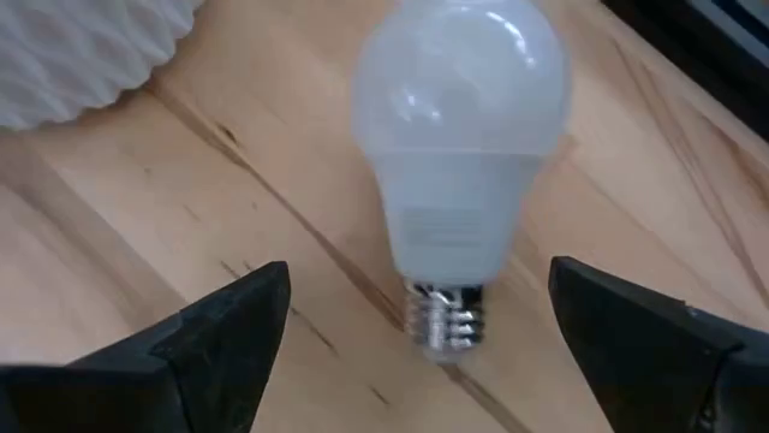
[INFO] the lightbulb at pixel (457, 156) gripper-relative location: Right: 0.7 cm, up: 3.5 cm, back: 0.1 cm
